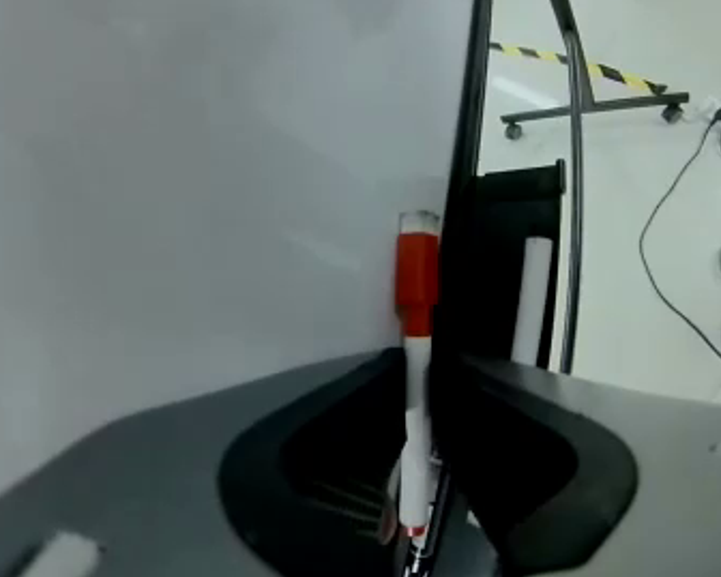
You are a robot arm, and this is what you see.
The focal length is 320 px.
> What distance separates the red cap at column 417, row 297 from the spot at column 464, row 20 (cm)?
15.2 centimetres.
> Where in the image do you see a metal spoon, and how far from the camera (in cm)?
Can't see any metal spoon.
